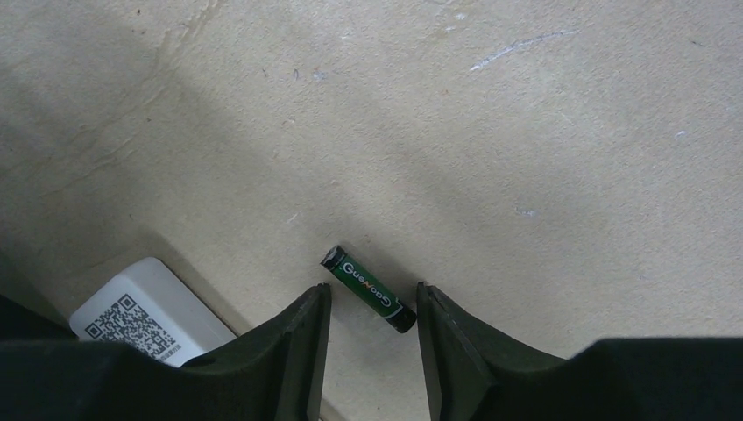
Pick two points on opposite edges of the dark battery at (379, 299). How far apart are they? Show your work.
Real size ≈ 4.5 cm
Opposite edges: (327, 252), (411, 327)
Size in pixels = sqrt((411 - 327)^2 + (327 - 252)^2) = 113 px
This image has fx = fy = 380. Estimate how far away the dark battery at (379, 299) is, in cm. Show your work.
Depth = focal length * real size / size in pixels = 380 * 4.5 / 113 = 15.1 cm
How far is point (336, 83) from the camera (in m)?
0.134
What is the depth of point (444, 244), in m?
0.148
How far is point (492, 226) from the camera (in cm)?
14.5
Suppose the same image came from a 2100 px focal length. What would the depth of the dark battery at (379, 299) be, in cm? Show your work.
Depth = focal length * real size / size in pixels = 2100 * 4.5 / 113 = 83.6 cm
